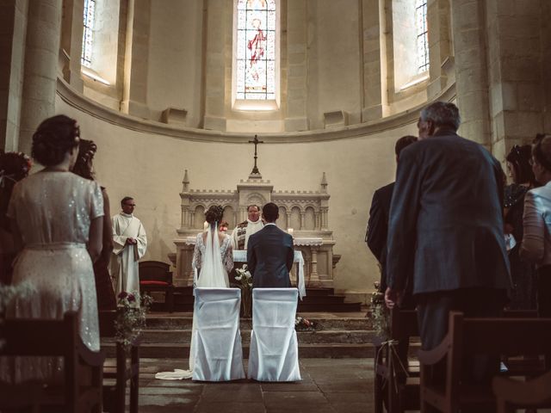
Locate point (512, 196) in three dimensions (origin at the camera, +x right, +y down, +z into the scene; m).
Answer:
(1.84, -0.08, 4.41)

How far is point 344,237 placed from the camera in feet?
44.5

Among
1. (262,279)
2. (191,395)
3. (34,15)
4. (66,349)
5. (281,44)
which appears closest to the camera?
(66,349)

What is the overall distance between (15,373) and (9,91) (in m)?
5.74

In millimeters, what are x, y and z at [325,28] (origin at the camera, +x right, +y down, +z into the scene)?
(1296, -4653, 14891)

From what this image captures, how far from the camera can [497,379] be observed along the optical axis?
196 cm

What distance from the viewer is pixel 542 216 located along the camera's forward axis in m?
3.05

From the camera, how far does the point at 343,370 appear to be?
603 cm

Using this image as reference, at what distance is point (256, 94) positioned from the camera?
15430 millimetres

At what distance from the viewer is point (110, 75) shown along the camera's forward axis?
45.2ft

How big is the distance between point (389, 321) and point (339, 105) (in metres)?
11.7

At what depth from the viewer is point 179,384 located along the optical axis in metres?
5.15

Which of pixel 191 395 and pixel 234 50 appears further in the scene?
pixel 234 50

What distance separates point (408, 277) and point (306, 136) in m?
11.6

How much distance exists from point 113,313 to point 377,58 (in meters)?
12.1

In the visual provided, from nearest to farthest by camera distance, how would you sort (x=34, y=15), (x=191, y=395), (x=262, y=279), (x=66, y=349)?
1. (x=66, y=349)
2. (x=191, y=395)
3. (x=262, y=279)
4. (x=34, y=15)

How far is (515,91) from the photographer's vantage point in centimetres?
797

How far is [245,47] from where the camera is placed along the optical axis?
1560 cm

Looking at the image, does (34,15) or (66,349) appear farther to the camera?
(34,15)

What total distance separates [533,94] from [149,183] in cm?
852

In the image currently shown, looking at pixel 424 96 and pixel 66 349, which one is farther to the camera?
pixel 424 96

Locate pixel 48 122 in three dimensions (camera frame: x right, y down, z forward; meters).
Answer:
(-1.11, -0.41, 2.77)

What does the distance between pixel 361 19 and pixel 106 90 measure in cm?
658
